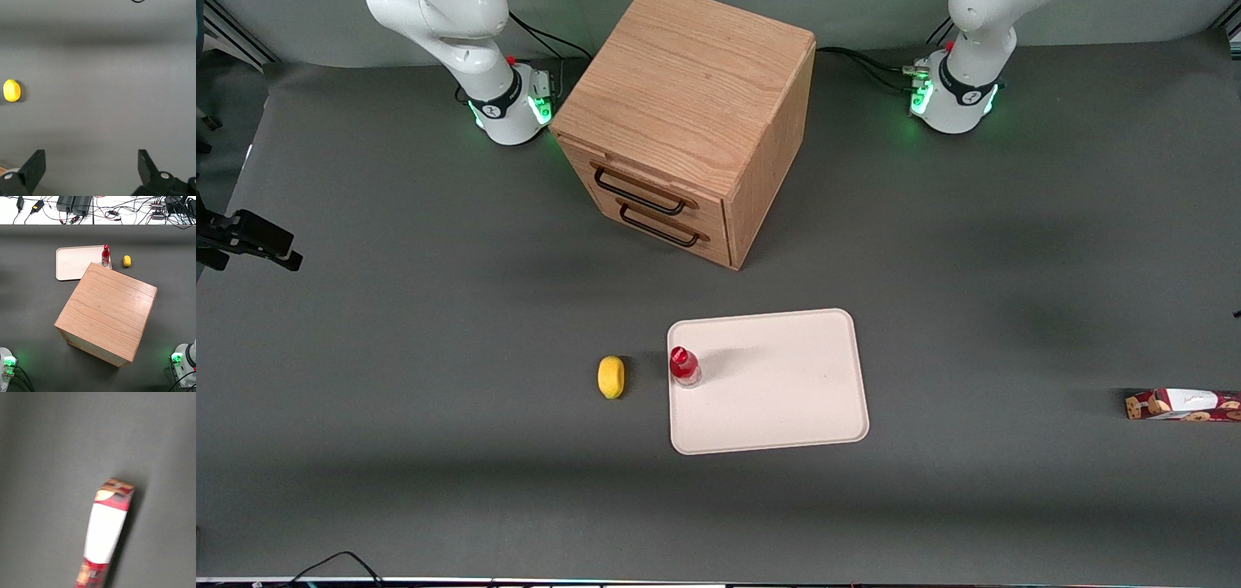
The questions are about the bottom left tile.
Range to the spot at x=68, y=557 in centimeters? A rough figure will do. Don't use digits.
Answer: Forty-six centimetres
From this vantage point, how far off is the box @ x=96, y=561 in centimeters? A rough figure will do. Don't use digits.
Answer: Thirty-seven centimetres
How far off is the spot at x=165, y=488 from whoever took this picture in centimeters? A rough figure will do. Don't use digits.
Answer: Forty centimetres
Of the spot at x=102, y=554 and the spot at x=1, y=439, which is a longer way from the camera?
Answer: The spot at x=1, y=439
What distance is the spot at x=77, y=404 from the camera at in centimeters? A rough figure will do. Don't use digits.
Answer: Forty-two centimetres
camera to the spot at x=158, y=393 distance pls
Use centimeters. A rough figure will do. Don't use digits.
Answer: Thirty-eight centimetres
